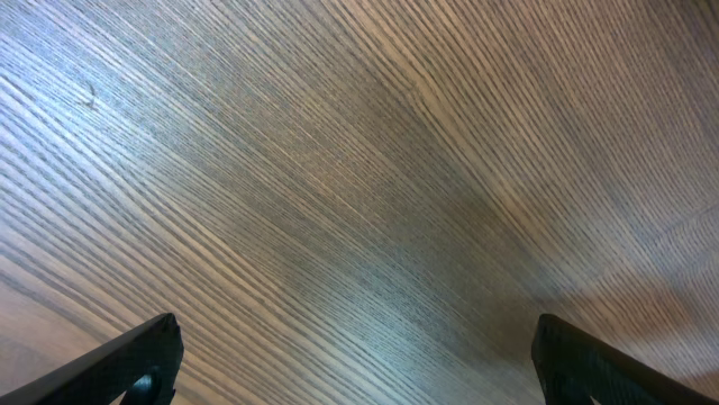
distance from camera to pixel (x=503, y=18) ... 155 mm
distance from camera to pixel (x=369, y=80) ... 164 mm
pixel (x=37, y=349) → pixel (x=503, y=18) length ... 326 mm
line length pixel (x=409, y=159) to pixel (x=369, y=80) ... 43 mm
d(pixel (x=37, y=253), pixel (x=502, y=99)) ... 257 mm
